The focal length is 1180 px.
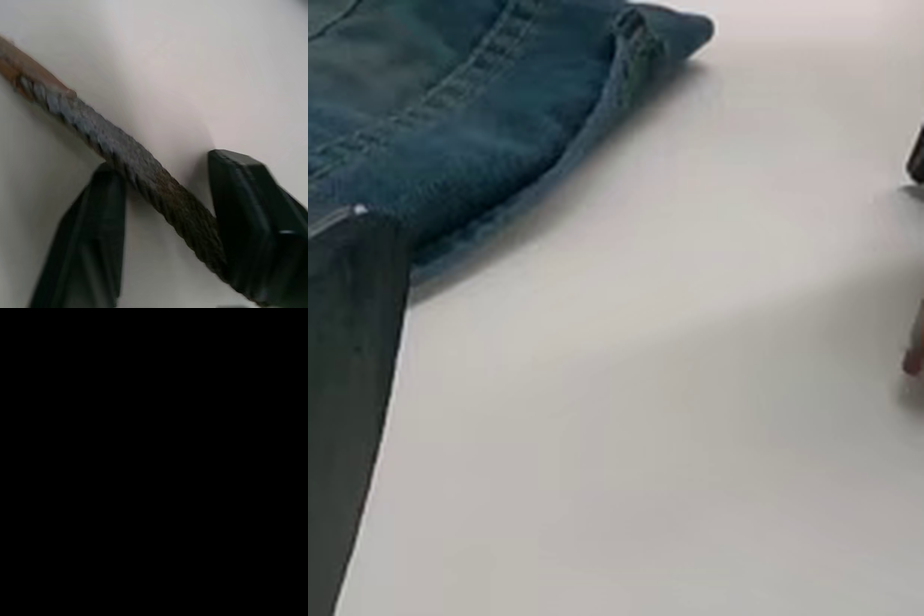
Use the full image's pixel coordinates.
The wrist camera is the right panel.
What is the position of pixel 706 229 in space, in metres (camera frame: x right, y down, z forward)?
(0.024, -0.021, 0.308)

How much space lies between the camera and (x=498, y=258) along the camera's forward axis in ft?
0.947

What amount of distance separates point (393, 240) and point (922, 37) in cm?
36.3

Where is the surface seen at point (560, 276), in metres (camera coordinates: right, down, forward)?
(-0.013, -0.008, 0.285)

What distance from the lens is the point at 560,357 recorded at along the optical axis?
0.261 m

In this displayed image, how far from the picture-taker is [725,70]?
1.256 feet

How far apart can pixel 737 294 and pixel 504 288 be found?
0.055 m

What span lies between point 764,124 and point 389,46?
0.370 feet

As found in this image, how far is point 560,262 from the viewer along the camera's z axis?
0.951 feet

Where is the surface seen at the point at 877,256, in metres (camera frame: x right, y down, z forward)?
(0.069, -0.014, 0.305)

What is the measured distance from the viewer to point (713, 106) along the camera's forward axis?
364 mm

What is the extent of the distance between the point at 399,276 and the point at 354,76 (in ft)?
0.772

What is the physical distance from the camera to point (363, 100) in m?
0.314

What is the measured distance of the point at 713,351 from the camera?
0.267m

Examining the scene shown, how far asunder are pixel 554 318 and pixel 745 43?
0.555 feet

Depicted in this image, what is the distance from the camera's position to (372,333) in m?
0.095

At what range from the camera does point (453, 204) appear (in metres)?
0.277

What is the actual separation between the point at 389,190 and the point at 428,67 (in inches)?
2.77
